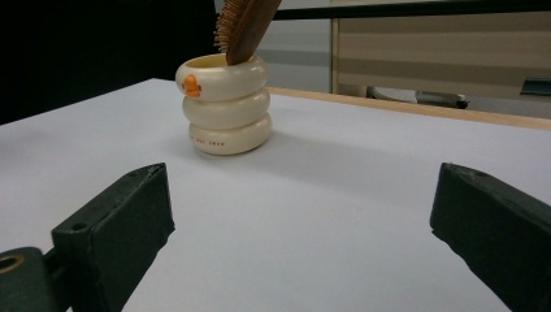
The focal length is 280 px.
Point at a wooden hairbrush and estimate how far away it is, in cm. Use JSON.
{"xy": [246, 16], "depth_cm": 25.2}
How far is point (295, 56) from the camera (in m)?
1.548
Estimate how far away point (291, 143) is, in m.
0.344
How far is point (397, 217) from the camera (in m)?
0.219
